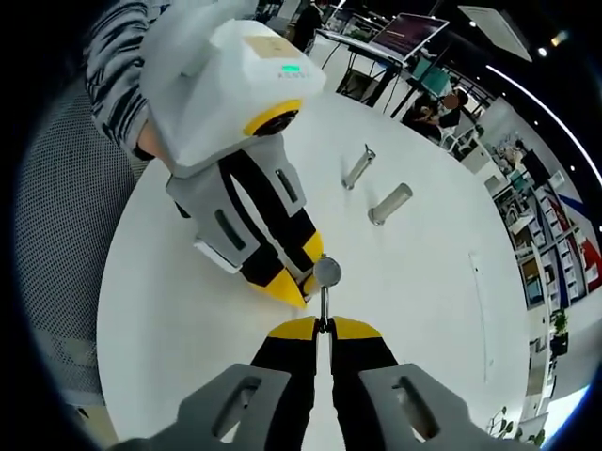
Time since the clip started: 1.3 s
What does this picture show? A wide-angle view from a gripper shows it holding a thin metal piece with a round head, while a second gripper held by someone in a striped sleeve reaches in over a white table with other metal parts on it.
Quick one: depth of the upright metal pin at (326, 272)? Approximately 0.122 m.
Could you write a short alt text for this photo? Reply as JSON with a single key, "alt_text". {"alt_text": "Fisheye view of two grippers with yellow-tipped fingers over a round white table, with small metal parts standing on it"}
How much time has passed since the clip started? It has been 1.3 seconds since the clip started.
